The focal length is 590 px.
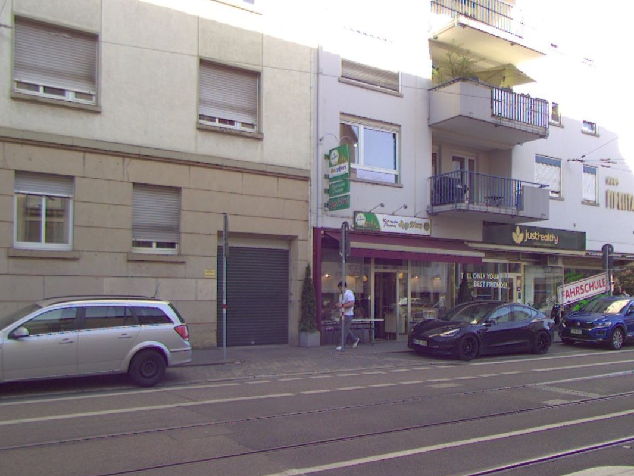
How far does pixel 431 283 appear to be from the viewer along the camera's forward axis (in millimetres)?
20172

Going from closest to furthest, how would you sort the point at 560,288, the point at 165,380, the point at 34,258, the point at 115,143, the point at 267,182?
the point at 165,380, the point at 34,258, the point at 115,143, the point at 267,182, the point at 560,288

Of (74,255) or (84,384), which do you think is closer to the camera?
(84,384)

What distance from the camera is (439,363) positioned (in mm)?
12929

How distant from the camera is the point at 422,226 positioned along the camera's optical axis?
19020mm

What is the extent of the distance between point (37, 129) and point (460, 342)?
10.8m

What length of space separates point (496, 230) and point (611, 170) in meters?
7.72

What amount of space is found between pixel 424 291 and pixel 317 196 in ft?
21.2

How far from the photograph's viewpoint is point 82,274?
531 inches

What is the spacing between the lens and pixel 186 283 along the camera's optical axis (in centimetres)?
1474

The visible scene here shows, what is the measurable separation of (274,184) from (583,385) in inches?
383

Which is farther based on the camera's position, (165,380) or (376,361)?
(376,361)

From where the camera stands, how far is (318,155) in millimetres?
17066

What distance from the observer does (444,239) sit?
766 inches

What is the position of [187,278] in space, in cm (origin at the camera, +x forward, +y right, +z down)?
(1476, -325, 98)

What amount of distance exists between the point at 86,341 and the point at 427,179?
1472 centimetres

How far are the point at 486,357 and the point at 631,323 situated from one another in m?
6.95

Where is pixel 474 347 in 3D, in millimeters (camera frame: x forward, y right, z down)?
(14711, 4025, 2684)

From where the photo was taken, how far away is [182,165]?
14883mm

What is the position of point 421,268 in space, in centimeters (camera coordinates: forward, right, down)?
(1998, 360, 101)

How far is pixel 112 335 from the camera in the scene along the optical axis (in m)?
9.97

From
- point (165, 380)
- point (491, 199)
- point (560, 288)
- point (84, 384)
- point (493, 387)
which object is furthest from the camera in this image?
point (560, 288)

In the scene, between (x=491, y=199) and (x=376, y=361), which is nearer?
(x=376, y=361)
